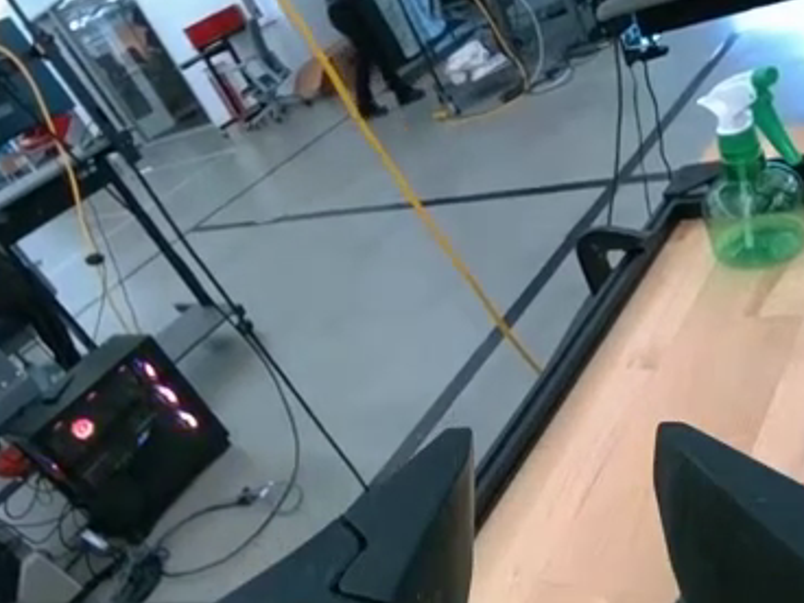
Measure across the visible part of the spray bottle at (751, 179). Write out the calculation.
True size ≈ 16.3 cm
Edges: (738, 74), (763, 264)
Size in pixels = √((763 − 738)² + (264 − 74)²) = 192 px
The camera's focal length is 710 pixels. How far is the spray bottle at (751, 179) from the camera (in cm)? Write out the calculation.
Distance from the camera = focal length × true size ÷ size in pixels = 710 × 16.3 ÷ 192 = 60.3 cm
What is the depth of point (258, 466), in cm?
234.0
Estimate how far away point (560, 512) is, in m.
0.483
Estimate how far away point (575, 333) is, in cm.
61.9
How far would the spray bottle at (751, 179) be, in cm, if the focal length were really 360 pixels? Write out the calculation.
Distance from the camera = focal length × true size ÷ size in pixels = 360 × 16.3 ÷ 192 = 30.6 cm
